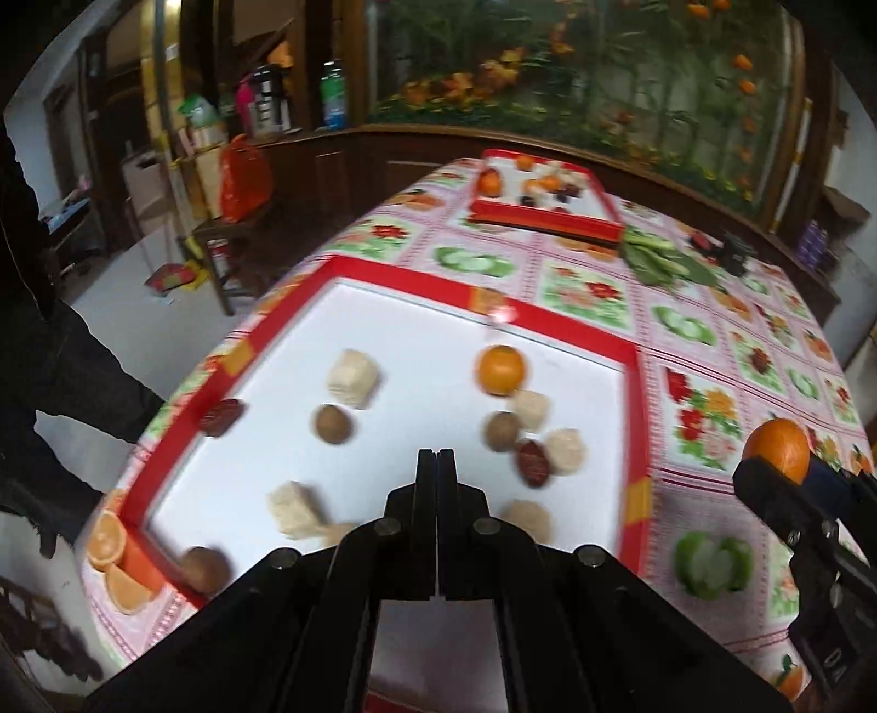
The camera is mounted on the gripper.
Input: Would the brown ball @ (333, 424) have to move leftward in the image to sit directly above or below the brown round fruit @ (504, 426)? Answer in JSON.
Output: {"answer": "no"}
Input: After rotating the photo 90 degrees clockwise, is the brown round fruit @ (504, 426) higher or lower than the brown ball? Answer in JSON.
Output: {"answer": "lower"}
